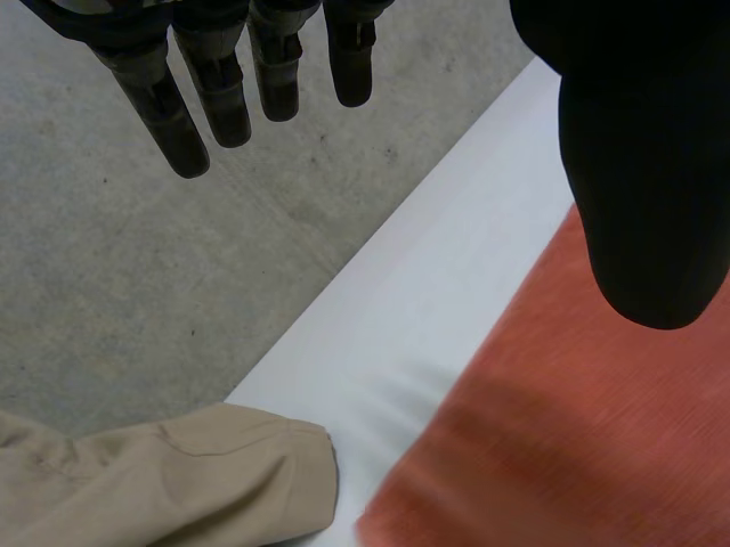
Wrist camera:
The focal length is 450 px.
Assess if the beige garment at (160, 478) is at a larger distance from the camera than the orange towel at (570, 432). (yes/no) yes
